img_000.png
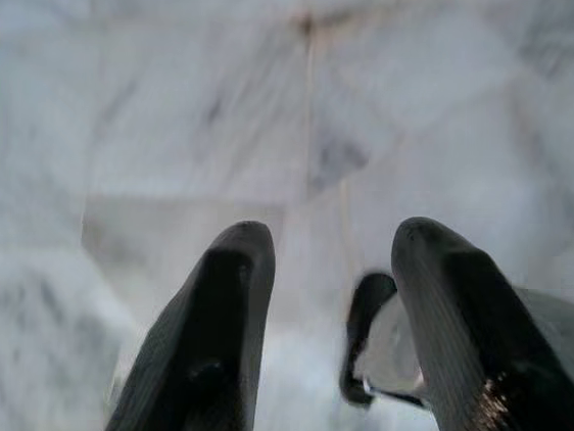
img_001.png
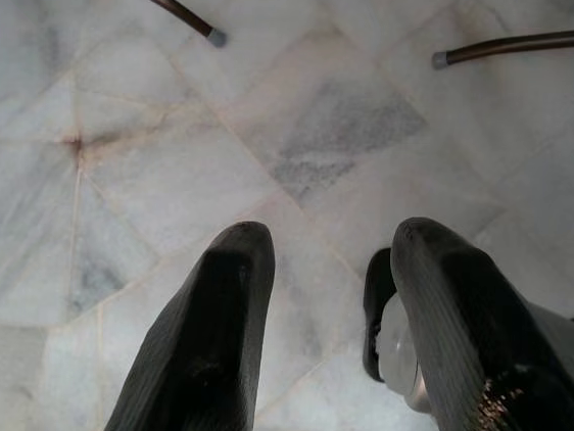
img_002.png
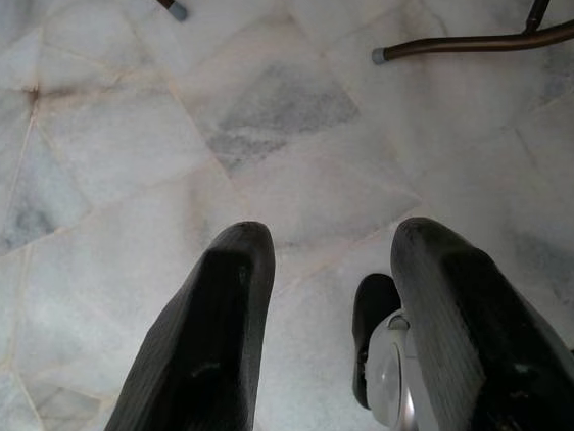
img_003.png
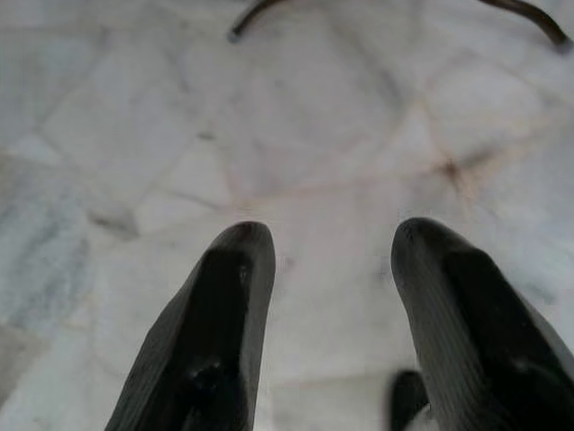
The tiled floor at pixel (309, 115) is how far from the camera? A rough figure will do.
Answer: 843 millimeters
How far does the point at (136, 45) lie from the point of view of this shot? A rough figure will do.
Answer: 945 millimeters
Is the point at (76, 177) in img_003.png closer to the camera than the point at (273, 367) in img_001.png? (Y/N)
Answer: N
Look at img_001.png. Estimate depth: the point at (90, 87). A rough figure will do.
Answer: 777 millimeters
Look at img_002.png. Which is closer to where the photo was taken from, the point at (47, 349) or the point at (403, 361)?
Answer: the point at (403, 361)
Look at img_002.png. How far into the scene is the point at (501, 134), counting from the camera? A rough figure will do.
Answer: 696 millimeters
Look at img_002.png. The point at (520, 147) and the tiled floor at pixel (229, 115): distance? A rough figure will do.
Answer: 511 millimeters
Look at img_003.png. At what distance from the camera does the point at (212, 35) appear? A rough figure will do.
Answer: 916 millimeters
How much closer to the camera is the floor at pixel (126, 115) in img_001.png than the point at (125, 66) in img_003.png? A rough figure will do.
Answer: 181 millimeters
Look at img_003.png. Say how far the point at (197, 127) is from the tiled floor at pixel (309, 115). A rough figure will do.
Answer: 238 millimeters
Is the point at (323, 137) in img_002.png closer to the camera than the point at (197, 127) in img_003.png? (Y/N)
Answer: Y
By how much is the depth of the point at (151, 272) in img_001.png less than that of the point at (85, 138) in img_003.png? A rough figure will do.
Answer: 196 millimeters
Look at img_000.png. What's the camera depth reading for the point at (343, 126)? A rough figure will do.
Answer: 699 millimeters
